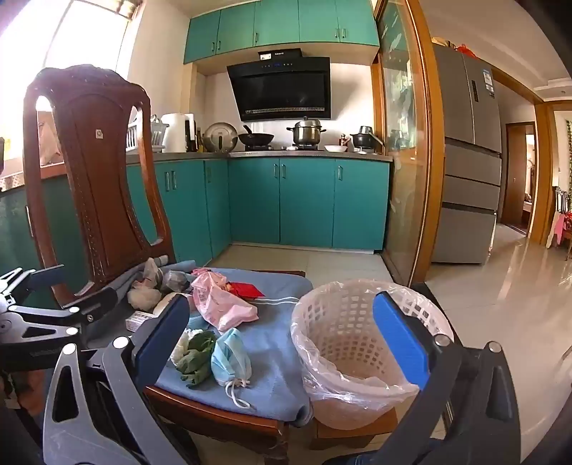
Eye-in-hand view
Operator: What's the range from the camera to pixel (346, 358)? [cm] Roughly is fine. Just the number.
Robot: 42
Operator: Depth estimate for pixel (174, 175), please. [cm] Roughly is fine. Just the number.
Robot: 104
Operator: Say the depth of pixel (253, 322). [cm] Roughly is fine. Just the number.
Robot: 38
